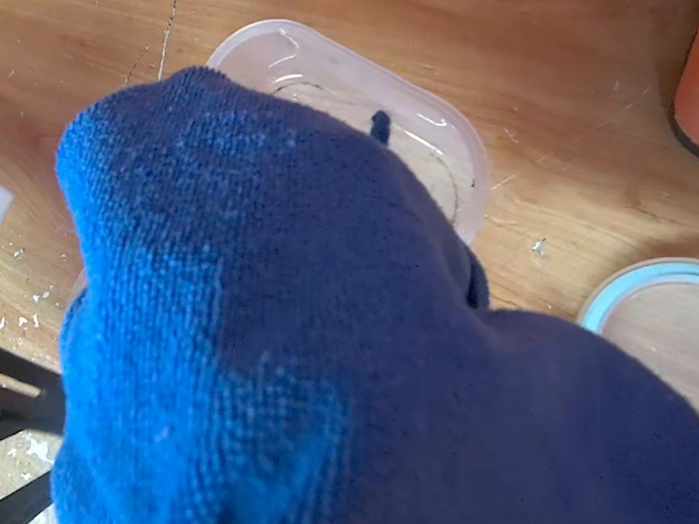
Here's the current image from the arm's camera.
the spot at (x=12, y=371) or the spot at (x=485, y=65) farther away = the spot at (x=485, y=65)
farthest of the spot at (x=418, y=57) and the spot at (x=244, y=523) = the spot at (x=418, y=57)
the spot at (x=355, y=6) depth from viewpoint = 33.2 cm
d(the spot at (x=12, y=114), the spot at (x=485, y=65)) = 30.8 cm
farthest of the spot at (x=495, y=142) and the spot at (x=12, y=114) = the spot at (x=12, y=114)
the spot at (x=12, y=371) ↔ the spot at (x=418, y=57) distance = 24.1 cm
